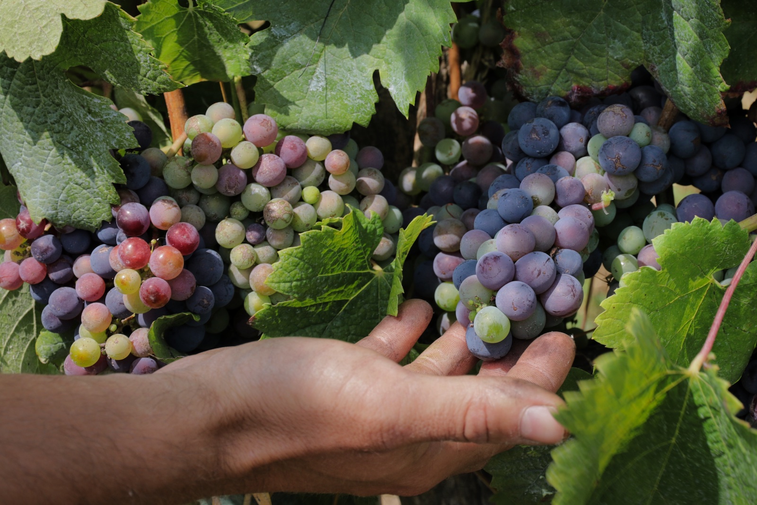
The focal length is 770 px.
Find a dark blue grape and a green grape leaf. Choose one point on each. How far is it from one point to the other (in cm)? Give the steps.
Dark blue grape: pixel (487, 348), depth: about 24.2 cm
Green grape leaf: pixel (335, 281), depth: about 26.4 cm
Gap in the image plane: about 5.3 cm
Depth gap = 26.4 - 24.2 = 2.2 cm
Total distance = sqrt(gap in the image plane^2 + depth gap^2) = sqrt(5.3^2 + 2.2^2) = 5.7 cm
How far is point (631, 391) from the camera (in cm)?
19.6
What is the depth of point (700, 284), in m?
0.242
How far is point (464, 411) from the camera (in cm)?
19.2
